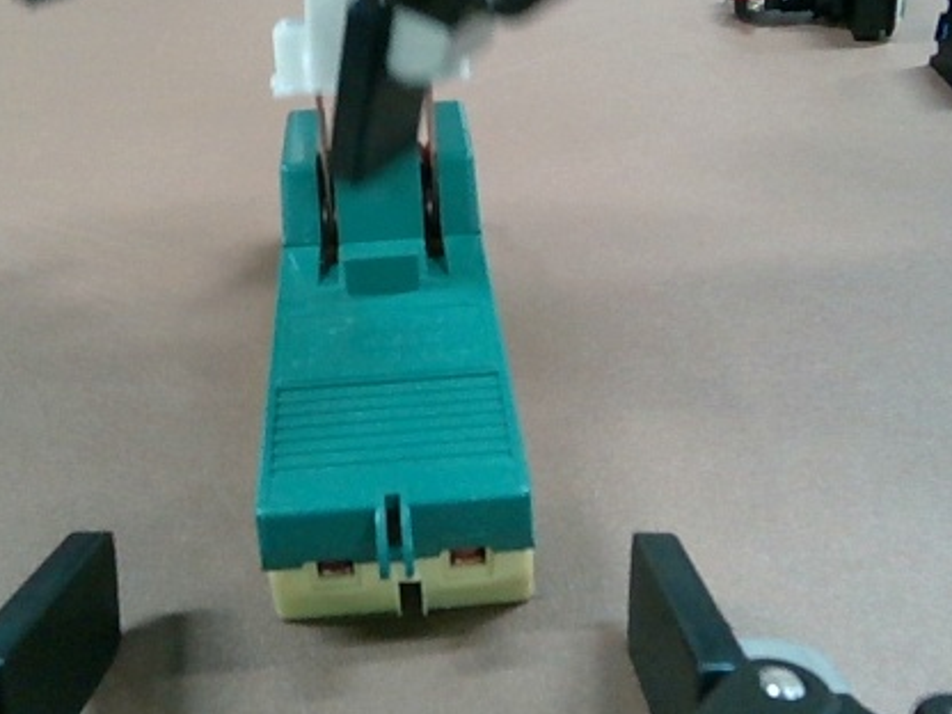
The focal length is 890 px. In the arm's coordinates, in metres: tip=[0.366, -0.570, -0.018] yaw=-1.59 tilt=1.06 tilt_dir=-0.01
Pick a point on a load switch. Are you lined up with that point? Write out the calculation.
Load switch: pixel (387, 381)
Spot straight below the gripper: (372, 587)
Offset right in the image ≈ 0.005 m
Offset up in the image ≈ 0.014 m
Image right, in the arm's axes = (cos(yaw), sin(yaw)) = (cos(-1.59), sin(-1.59)) = (-0.019, -1.000)
Image up, in the arm's axes = (-sin(yaw), cos(yaw)) = (1.000, -0.019)
Move = offset right × image right + offset up × image up = 0.005 × (-0.019, -1.000) + 0.014 × (1.000, -0.019) = (0.014, -0.005) m
Target = tip + move = (0.366, -0.570) + (0.014, -0.005) = (0.380, -0.575) m
Length of the move = √(0.014² + (-0.005)²) = 0.015 m
Lined up (within 0.02 m)? 0.015 < 0.02, so yes
